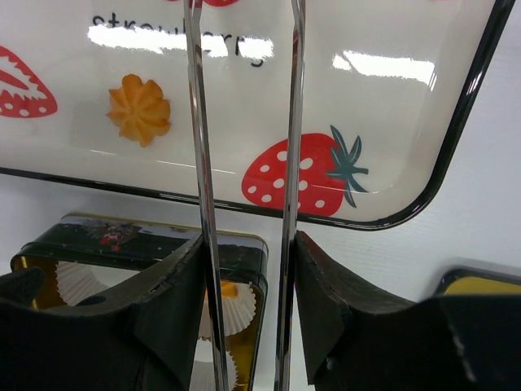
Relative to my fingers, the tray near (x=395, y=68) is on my right.
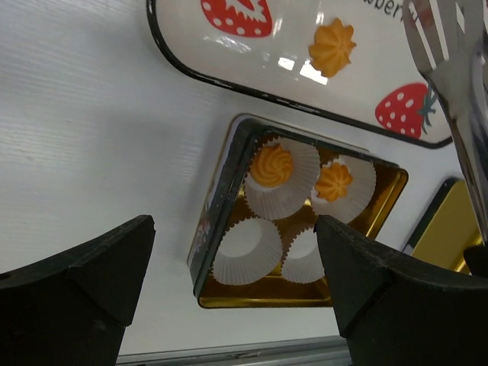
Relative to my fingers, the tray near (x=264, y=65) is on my right.
